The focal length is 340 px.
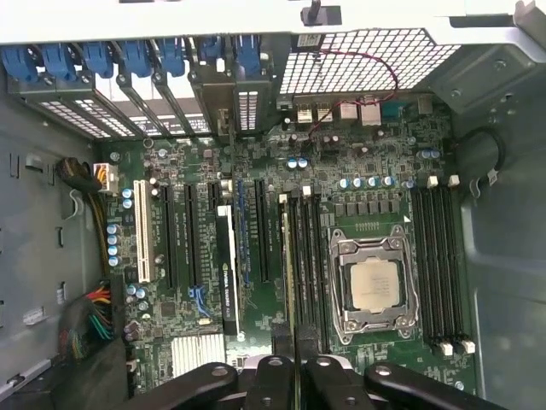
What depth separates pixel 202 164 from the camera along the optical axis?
0.30 meters

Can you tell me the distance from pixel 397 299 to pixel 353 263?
0.05 metres

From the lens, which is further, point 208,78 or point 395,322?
point 395,322

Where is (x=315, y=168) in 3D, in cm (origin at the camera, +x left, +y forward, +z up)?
(-4.0, 30.8, 3.7)

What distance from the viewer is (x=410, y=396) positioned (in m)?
0.10

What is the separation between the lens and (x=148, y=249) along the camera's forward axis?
28.1cm

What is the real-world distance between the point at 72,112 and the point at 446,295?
335mm

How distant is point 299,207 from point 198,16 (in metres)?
0.18

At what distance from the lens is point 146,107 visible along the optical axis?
22.8 centimetres

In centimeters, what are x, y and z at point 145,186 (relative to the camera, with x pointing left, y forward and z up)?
(10.7, 28.5, 2.0)

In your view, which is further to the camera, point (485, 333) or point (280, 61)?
point (485, 333)

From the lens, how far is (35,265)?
20.6cm

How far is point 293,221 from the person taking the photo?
0.983 feet

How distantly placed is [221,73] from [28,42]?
92 mm

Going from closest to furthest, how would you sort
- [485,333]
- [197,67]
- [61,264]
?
[197,67] → [61,264] → [485,333]

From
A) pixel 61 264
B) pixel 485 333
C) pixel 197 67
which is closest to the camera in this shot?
pixel 197 67

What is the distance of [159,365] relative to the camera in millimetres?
290

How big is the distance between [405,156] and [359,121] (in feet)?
0.21

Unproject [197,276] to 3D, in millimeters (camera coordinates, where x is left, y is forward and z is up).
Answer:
(64, 291, -57)

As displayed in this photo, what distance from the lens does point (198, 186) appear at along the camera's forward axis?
30.1 centimetres

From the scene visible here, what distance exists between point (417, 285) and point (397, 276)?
0.02 meters

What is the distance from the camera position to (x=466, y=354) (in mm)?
307

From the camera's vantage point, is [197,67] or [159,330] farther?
[159,330]
